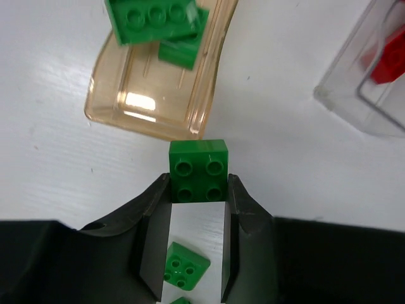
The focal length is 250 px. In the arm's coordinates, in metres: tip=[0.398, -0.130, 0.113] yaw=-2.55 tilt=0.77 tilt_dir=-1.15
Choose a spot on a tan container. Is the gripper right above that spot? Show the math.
Tan container: pixel (152, 127)
Where the gripper would land: (192, 182)
Gap right in the picture ~ -0.028 m
Gap up in the picture ~ 0.031 m
Picture right, in the arm's axes = (cos(yaw), sin(yaw)) = (cos(-2.55), sin(-2.55)) = (-0.830, -0.558)
Picture up, in the arm's axes = (-sin(yaw), cos(yaw)) = (0.558, -0.830)
Move = gap right * picture right + gap up * picture up = -0.028 * (-0.830, -0.558) + 0.031 * (0.558, -0.830) = (0.041, -0.010) m
Goal = tip + move = (0.398, -0.130) + (0.041, -0.010) = (0.439, -0.140) m
Distance to move = sqrt(0.041**2 + (-0.010)**2) = 0.042 m
Lined up (within 0.02 m)? 0.042 >= 0.02, so no
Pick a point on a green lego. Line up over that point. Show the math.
Green lego: pixel (187, 265)
Where the gripper would land: (192, 182)
Gap right in the picture ~ 0.003 m
Gap up in the picture ~ -0.102 m
Picture right, in the arm's axes = (cos(yaw), sin(yaw)) = (cos(-2.55), sin(-2.55)) = (-0.830, -0.558)
Picture up, in the arm's axes = (-sin(yaw), cos(yaw)) = (0.558, -0.830)
Move = gap right * picture right + gap up * picture up = 0.003 * (-0.830, -0.558) + (-0.102) * (0.558, -0.830) = (-0.059, 0.083) m
Goal = tip + move = (0.398, -0.130) + (-0.059, 0.083) = (0.339, -0.047) m
Distance to move = sqrt((-0.059)**2 + 0.083**2) = 0.102 m
Lined up before moving (within 0.02 m)? 0.102 >= 0.02, so no
